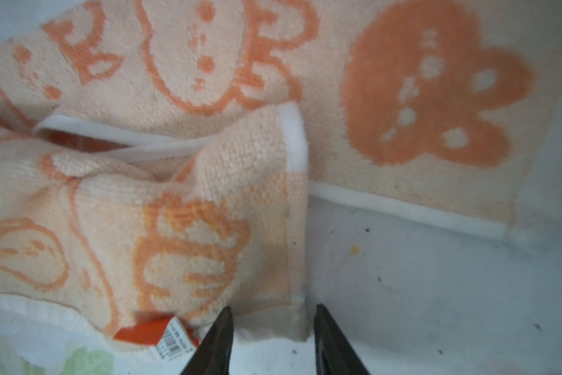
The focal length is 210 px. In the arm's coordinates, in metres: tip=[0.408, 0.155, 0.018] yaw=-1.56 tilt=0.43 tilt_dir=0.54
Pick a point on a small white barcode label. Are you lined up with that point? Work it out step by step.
Small white barcode label: pixel (175, 344)
Where the gripper would land: (271, 315)
Error right in the image ≈ -0.040 m
Error up in the image ≈ -0.009 m
Image right, in the arm's axes = (cos(yaw), sin(yaw)) = (cos(-1.56), sin(-1.56)) = (0.011, -1.000)
Image up, in the arm's axes = (-sin(yaw), cos(yaw)) = (1.000, 0.011)
Move = error right × image right + error up × image up = -0.040 × (0.011, -1.000) + (-0.009) × (1.000, 0.011) = (-0.009, 0.040) m
New position = tip + move = (0.408, 0.155) + (-0.009, 0.040) = (0.399, 0.195) m
Distance to move = √((-0.009)² + 0.040²) = 0.041 m
Lined up (within 0.02 m)? 0.041 ≥ 0.02, so no
